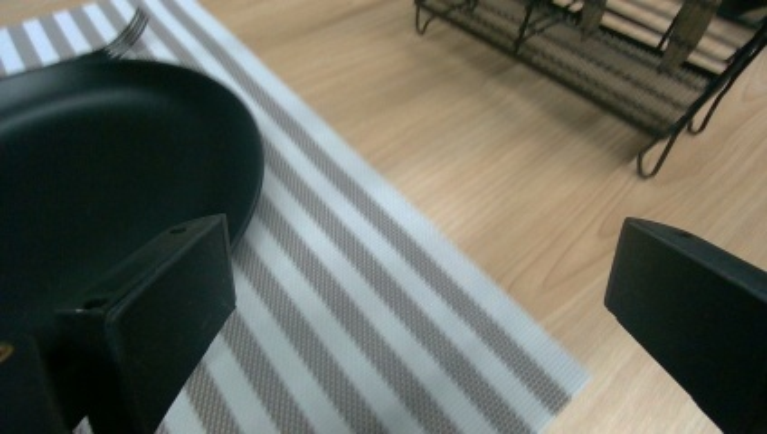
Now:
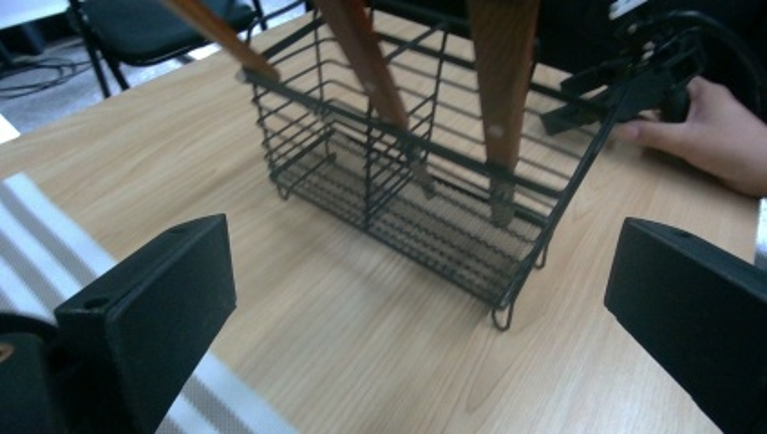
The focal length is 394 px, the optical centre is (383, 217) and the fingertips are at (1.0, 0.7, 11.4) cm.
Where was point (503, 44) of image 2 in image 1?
out of view
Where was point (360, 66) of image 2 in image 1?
out of view
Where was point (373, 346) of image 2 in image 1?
[504, 164]
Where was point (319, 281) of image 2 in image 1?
[453, 103]
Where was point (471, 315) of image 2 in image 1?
[612, 158]
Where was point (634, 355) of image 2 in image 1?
out of view
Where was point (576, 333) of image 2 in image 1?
[731, 198]
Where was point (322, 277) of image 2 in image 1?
[457, 100]
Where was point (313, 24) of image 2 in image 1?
out of view
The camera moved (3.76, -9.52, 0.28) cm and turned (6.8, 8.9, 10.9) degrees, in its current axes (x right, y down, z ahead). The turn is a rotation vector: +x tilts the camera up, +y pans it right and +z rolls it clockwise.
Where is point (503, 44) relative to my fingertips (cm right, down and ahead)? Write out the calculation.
Same point in image 1: out of view, so can't triangulate
Depth ≈ 11.2 cm
Right of the camera = (x − centre x) × depth ÷ focal length = (503 − 383) × 11.2 ÷ 394 = 3.4 cm
Down from the camera = (y − centre y) × depth ÷ focal length = (44 − 217) × 11.2 ÷ 394 = -4.9 cm
Offset = (right, down, depth) − fingertips = (3.4, -4.9, 11.2) − (1.0, 0.7, 11.4) = (2.4, -5.6, -0.2) cm
Would the fingertips close on that exact spot? no
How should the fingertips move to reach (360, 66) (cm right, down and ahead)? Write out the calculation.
Same point in image 1: out of view, so can't triangulate
Depth ≈ 15.3 cm
Right of the camera = (x − centre x) × depth ÷ focal length = (360 − 383) × 15.3 ÷ 394 = -0.9 cm
Down from the camera = (y − centre y) × depth ÷ focal length = (66 − 217) × 15.3 ÷ 394 = -5.9 cm
Offset = (right, down, depth) − fingertips = (-0.9, -5.9, 15.3) − (1.0, 0.7, 11.4) = (-1.9, -6.6, 3.9) cm
Would the fingertips close on that exact spot? no
